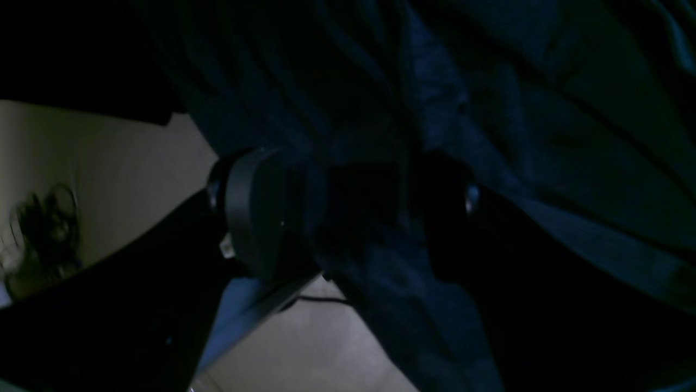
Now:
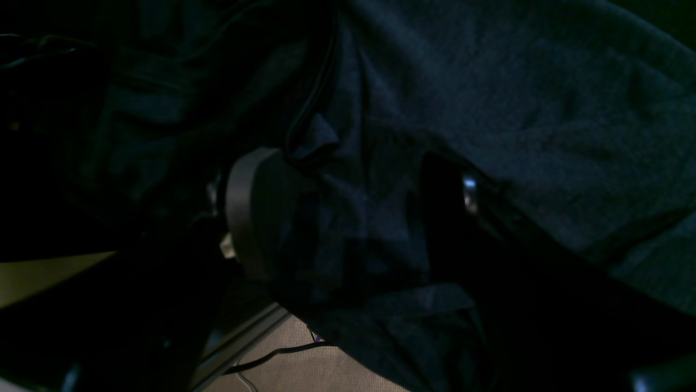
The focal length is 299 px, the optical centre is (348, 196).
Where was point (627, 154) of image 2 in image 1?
out of view
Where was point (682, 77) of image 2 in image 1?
out of view
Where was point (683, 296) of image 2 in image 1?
out of view
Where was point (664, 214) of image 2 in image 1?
out of view
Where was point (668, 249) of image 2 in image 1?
out of view
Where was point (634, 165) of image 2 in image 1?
out of view
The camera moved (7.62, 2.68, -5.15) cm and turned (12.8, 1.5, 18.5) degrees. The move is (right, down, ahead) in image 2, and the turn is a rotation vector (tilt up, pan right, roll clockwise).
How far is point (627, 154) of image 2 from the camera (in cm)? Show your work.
In image 1: out of view, so can't triangulate
Depth by eye ~ 14.2 cm
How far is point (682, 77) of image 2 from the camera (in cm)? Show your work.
In image 1: out of view, so can't triangulate
Depth by eye ~ 13.4 cm
